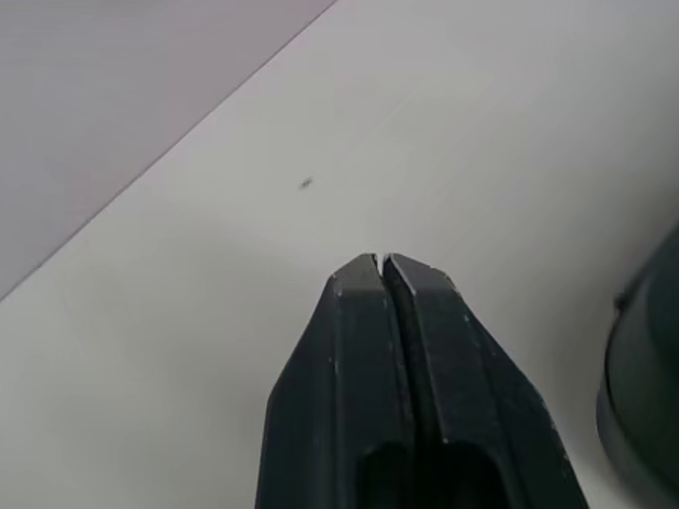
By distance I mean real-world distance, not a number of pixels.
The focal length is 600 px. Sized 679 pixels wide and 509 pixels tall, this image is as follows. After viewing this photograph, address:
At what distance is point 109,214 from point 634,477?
0.550ft

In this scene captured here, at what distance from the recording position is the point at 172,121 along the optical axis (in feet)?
0.73

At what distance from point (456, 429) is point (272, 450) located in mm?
19

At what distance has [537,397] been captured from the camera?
65 mm

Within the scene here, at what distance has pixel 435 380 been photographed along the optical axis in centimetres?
6.5

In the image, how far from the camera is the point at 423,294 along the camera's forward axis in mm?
76

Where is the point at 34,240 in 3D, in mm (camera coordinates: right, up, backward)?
(-103, 5, -200)

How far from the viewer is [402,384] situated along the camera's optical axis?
0.07 meters

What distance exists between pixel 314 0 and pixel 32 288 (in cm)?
16.0

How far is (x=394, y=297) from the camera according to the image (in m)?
0.08

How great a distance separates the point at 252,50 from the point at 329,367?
0.20 meters

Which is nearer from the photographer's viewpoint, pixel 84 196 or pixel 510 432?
pixel 510 432

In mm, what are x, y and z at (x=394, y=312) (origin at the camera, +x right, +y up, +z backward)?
(7, -7, -75)

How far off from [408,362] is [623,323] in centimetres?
8.7

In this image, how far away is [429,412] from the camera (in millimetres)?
63

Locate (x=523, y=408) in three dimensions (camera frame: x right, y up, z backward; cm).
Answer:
(2.0, -1.6, -6.4)

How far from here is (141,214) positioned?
0.19 meters

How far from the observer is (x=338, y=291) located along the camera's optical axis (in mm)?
76

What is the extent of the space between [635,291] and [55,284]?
0.16 meters

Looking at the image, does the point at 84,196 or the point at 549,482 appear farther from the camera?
the point at 84,196
